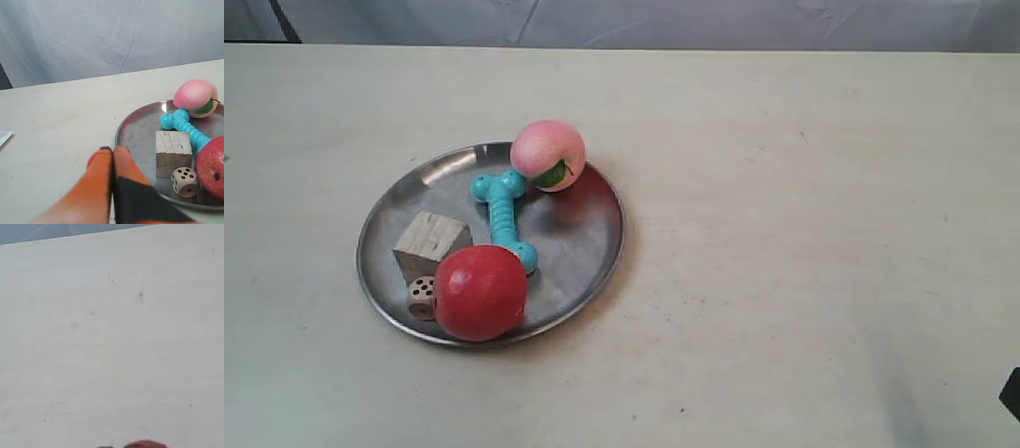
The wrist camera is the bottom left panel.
Q: If you measured straight from the point at (132, 256) to the point at (94, 330) with a ruler, what would you get? Answer in cm.
A: 15.8 centimeters
Q: Next: depth of the point at (94, 330) minus depth of the point at (148, 435). Answer in cm.
A: 12.7 centimeters
Q: Looking at this photo, what's the depth of the point at (185, 407)? Answer in cm.
A: 35.8 centimeters
Q: Tell me the distance from the camera to the point at (121, 348). Answer in cm.
A: 43.7 centimeters
Q: Estimate the real-world distance between the point at (77, 351) and the point at (185, 407). Answer in cm.
A: 13.7 centimeters
Q: which is deeper the point at (132, 256) or the point at (77, 351)
A: The point at (132, 256)
